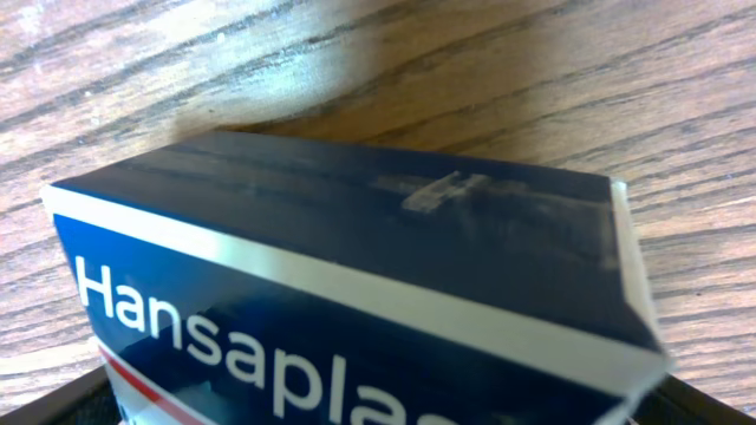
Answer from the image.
### the box located at <328, 283> less than 1 in from the end effector fingertips
(Y/N)
N

